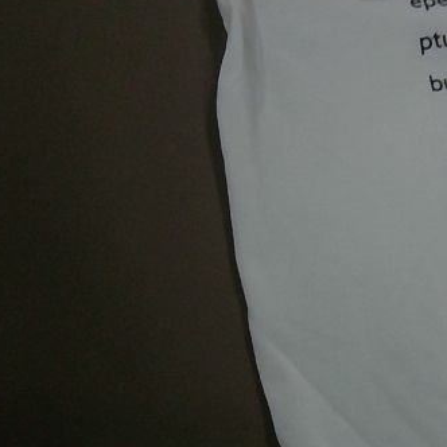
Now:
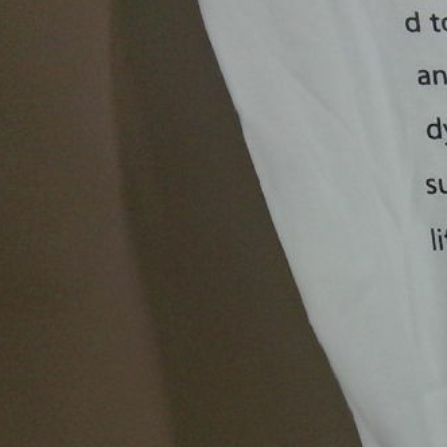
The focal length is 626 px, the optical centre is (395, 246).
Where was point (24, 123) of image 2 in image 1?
[163, 401]
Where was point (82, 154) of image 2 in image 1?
[214, 420]
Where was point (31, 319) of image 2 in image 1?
out of view
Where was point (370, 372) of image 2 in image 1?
out of view
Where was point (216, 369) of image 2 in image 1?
out of view
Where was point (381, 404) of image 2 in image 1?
out of view
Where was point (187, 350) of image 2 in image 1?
out of view
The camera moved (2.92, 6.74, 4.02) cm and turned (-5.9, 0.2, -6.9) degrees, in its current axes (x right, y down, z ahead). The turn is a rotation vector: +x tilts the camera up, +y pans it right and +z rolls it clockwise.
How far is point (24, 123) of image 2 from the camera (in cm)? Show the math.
In image 1: (163, 401)
Lens distortion: small
Without the rotation = (163, 401) rotated by (5.9, -0.2, 6.9) degrees = (152, 306)
Disparity in y = 306 − 123 = 183 px
Pixels from centre = 306 − 246 = 60 px
Depth = (focal length × move down − pixels from centre × move ahead) / disparity = (626 × 6.74 − 60 × 4.02) / 183 = (4219.24 − 241.2) / 183 = 3978.04 / 183 = 21.7 cm
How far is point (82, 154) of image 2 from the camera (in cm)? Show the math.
In image 1: (214, 420)
Lens distortion: small
Without the rotation = (214, 420) rotated by (5.9, -0.2, 6.9) degrees = (200, 330)
Disparity in y = 330 − 154 = 176 px
Pixels from centre = 330 − 246 = 84 px
Depth = (focal length × move down − pixels from centre × move ahead) / disparity = (626 × 6.74 − 84 × 4.02) / 176 = (4219.24 − 337.68) / 176 = 3881.56 / 176 = 22.1 cm
